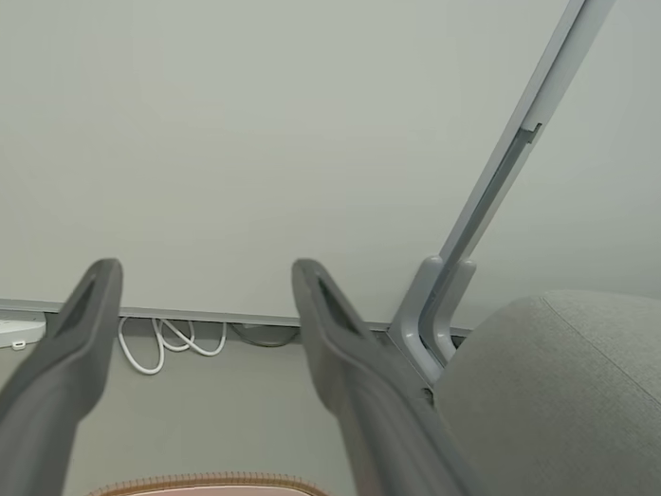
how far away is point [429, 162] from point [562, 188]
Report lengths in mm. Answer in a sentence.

I'd say 291 mm.

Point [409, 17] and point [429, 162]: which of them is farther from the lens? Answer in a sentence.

Point [429, 162] is farther.

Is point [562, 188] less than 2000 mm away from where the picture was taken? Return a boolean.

True

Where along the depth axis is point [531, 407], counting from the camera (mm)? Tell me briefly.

About 591 mm.

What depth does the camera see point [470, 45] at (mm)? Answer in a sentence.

I'd estimate 706 mm.

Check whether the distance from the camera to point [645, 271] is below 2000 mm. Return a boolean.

True

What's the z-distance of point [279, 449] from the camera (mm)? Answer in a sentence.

That's 700 mm.

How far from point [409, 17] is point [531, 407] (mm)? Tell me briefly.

~511 mm

